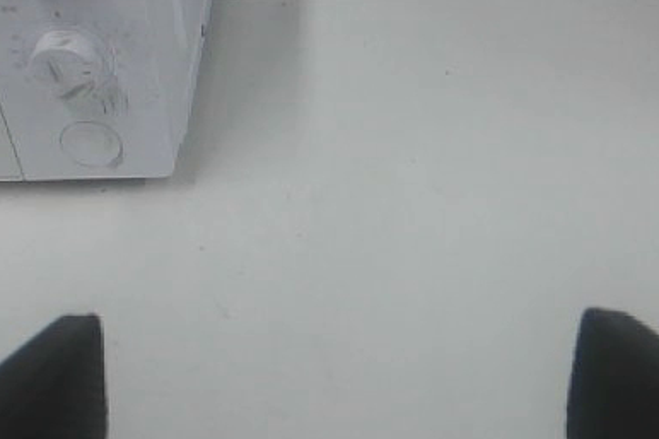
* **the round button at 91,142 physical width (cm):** 3.6
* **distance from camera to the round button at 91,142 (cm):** 51.3
